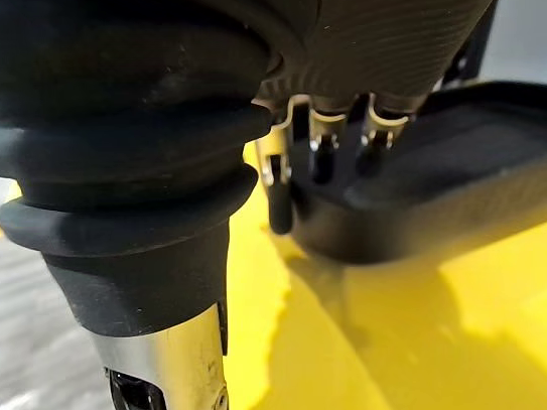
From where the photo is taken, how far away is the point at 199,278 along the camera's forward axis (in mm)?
64

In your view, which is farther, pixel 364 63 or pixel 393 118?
pixel 393 118

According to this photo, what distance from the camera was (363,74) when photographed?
0.076 m

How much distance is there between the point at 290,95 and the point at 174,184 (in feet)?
0.174

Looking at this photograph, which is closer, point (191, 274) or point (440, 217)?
point (191, 274)

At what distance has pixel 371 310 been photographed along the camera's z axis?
13.6 centimetres

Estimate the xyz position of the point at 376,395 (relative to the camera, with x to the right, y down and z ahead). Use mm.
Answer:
(37, 69, 106)

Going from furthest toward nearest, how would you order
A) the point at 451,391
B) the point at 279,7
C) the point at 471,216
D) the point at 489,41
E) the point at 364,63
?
the point at 489,41 > the point at 471,216 > the point at 451,391 > the point at 364,63 > the point at 279,7

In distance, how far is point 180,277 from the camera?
2.40 inches

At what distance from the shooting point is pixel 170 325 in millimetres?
65

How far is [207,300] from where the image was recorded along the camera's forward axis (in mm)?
68

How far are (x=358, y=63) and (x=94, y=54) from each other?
5.6 centimetres

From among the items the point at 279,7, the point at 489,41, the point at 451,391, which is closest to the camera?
the point at 279,7

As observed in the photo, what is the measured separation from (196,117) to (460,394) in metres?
0.127

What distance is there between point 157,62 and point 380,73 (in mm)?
54

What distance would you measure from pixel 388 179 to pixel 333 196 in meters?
0.049

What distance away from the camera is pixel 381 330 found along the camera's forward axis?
127mm

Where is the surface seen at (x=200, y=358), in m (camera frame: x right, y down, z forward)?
(-0.017, 0.037, 0.073)

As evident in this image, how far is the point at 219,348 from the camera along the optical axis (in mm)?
77

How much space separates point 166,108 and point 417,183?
0.533 ft

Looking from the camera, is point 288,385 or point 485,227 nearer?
point 288,385

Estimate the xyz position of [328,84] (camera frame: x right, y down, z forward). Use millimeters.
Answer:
(15, -32, 81)

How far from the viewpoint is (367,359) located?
11.8 cm
